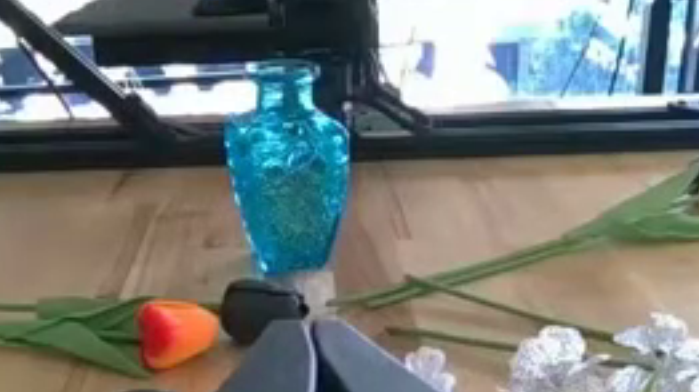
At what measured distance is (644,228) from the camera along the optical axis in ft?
2.021

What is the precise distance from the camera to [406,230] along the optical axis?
2.042 feet

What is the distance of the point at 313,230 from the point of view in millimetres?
555

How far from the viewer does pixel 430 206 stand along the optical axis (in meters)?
0.668

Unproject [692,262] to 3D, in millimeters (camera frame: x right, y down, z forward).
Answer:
(213, 42, 575)

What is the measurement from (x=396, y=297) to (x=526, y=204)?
18.8 centimetres

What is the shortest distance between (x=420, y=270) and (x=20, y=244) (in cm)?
28.5

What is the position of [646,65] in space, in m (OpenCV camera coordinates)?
(0.886, -0.395, 2.755)

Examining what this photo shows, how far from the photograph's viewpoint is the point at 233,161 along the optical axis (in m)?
0.543

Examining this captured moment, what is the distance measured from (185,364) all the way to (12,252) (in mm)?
210

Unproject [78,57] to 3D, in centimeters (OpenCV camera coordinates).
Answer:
(-23.4, -12.0, 72.3)

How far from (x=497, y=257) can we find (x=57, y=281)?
0.288 metres

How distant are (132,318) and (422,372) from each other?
0.164m

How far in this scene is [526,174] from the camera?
28.82 inches

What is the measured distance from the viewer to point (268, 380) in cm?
8.5

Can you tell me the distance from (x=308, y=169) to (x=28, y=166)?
0.344 m

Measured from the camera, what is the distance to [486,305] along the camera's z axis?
1.699 ft

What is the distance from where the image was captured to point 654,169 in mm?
743
